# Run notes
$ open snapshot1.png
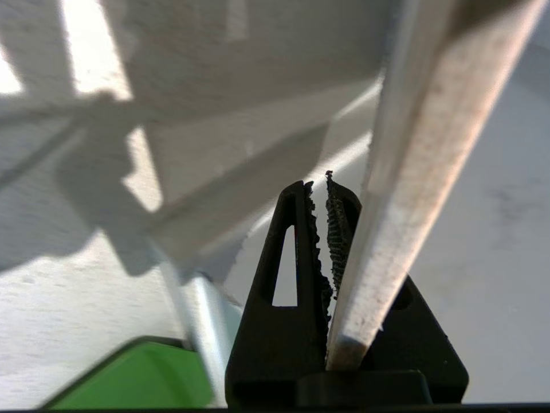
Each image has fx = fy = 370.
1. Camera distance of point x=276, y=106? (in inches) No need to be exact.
The estimated depth of point x=276, y=106 from the camera is 12in.
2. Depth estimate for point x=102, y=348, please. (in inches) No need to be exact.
The distance from the camera to point x=102, y=348 comes out to 13in.
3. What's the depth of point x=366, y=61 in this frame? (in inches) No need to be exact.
Point x=366, y=61 sits 14in from the camera.
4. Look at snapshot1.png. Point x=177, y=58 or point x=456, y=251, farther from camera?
Comparing point x=177, y=58 with point x=456, y=251, the object at greater depth is point x=456, y=251.
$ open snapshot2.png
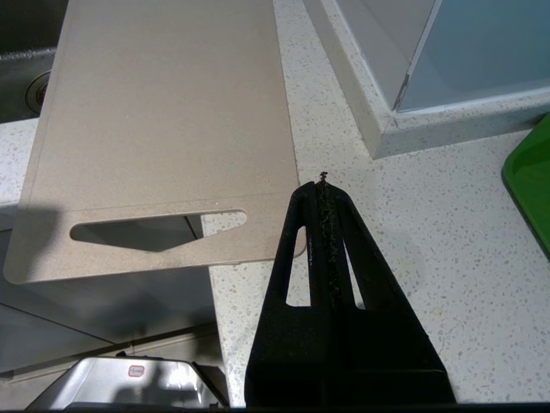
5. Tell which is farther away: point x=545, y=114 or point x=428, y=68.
Of point x=545, y=114 and point x=428, y=68, the one sitting further away is point x=545, y=114.
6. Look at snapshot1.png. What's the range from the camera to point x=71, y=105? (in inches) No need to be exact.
From where the picture was taken, point x=71, y=105 is about 7in away.
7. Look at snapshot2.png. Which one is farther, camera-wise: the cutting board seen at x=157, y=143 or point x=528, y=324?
Comparing point x=528, y=324 and the cutting board seen at x=157, y=143, the more distant object is the cutting board seen at x=157, y=143.
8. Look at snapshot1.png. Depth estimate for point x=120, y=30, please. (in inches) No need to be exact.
From the look of it, point x=120, y=30 is 7in from the camera.
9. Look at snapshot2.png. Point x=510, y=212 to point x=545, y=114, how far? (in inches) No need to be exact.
The distance separating point x=510, y=212 and point x=545, y=114 is roughly 4in.
